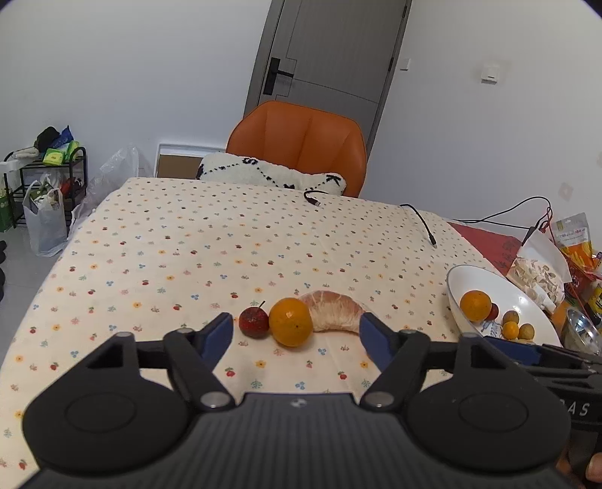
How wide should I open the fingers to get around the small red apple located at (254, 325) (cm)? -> around 2.5 cm
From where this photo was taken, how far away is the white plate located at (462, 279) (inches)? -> around 13.4 in
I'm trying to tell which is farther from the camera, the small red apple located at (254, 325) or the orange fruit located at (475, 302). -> the orange fruit
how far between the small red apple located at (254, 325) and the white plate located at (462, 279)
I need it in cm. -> around 29.3 cm
